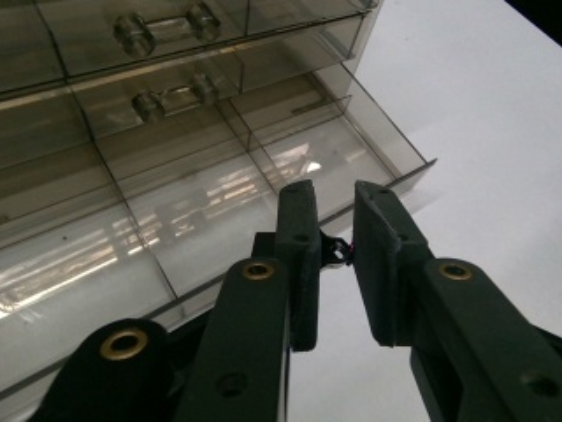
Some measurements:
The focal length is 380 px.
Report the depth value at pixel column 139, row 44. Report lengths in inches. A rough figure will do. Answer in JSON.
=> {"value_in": 5}
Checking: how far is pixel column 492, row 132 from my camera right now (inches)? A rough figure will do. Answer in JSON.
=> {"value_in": 11}
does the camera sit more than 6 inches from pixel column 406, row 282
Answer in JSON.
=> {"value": false}
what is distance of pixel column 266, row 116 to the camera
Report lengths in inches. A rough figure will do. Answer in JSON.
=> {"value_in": 9}
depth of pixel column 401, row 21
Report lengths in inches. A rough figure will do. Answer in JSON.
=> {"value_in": 13}
